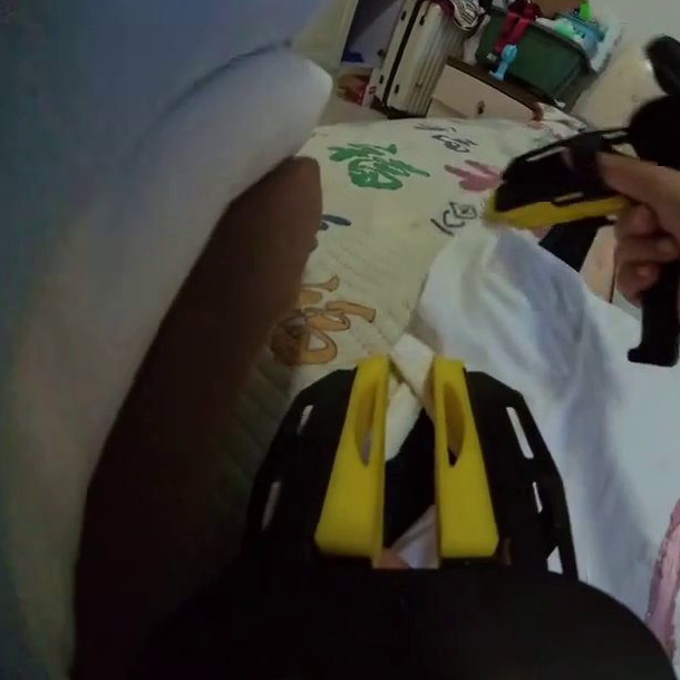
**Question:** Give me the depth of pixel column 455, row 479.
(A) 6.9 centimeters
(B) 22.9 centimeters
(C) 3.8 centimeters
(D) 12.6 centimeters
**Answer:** (A)

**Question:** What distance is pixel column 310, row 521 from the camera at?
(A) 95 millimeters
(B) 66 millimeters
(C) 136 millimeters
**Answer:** (B)

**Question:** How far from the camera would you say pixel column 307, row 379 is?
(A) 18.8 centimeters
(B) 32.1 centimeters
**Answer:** (A)

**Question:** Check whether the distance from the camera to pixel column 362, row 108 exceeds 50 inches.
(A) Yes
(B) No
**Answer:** (A)

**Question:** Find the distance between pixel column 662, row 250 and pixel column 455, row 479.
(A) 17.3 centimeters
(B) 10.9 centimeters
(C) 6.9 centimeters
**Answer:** (A)

